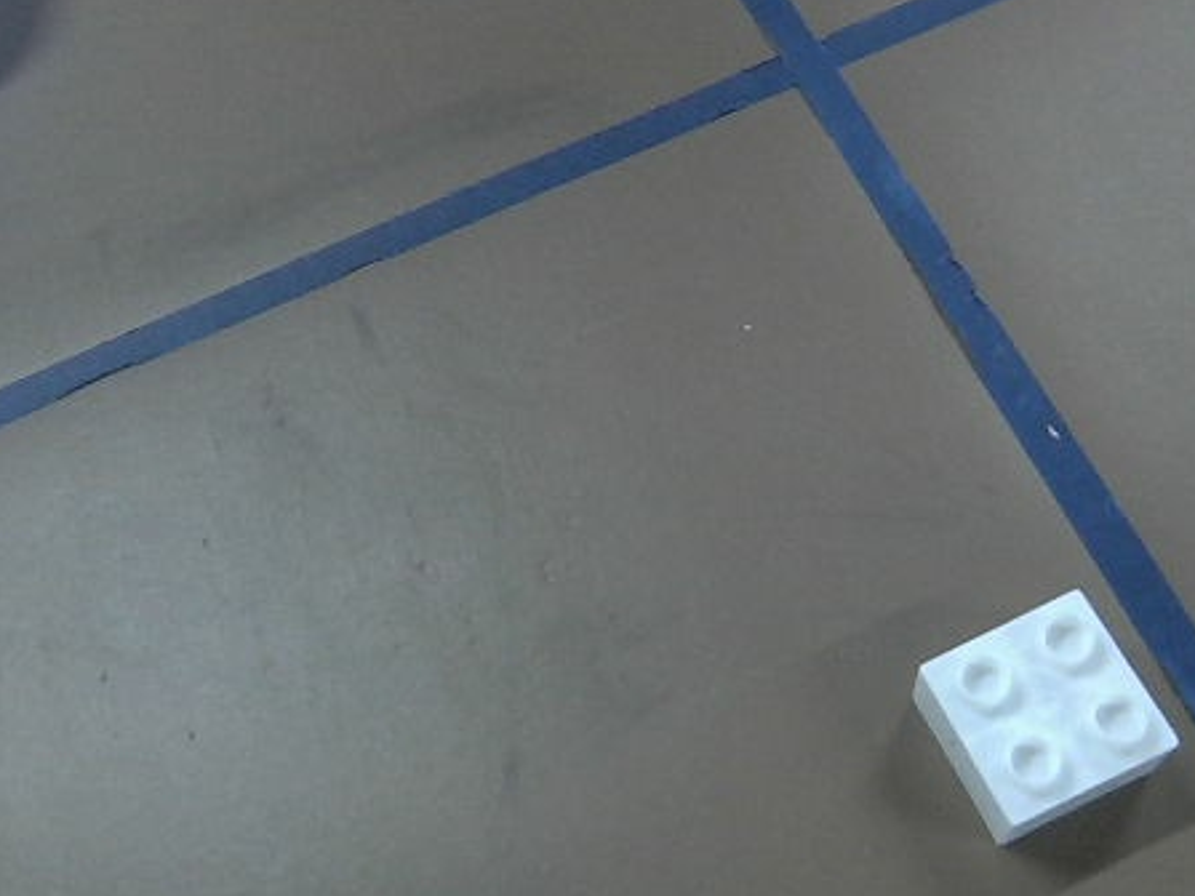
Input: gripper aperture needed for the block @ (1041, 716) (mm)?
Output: 34 millimeters.
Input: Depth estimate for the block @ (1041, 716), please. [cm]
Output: 21.0 centimeters.
